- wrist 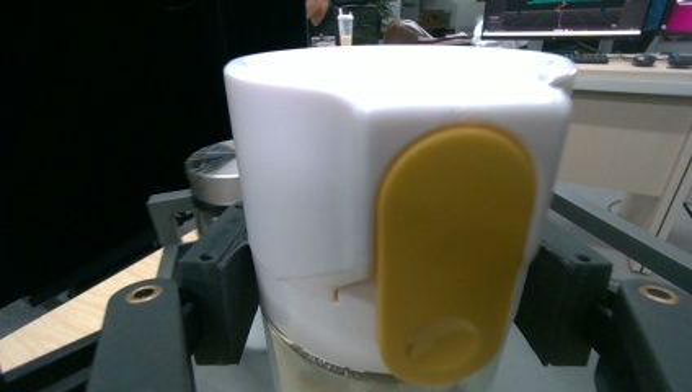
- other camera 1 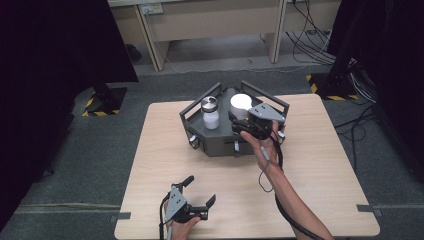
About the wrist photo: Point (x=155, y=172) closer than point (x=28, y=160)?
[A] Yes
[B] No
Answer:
B
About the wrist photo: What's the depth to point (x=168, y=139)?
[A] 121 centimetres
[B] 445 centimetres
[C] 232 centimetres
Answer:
A
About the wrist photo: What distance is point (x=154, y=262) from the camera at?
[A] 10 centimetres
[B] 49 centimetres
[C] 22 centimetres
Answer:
B
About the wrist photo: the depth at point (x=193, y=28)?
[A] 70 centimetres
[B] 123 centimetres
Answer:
B
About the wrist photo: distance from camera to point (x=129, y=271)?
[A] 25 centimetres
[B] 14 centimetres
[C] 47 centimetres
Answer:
C
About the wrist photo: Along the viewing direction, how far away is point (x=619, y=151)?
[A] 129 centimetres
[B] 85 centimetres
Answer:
A
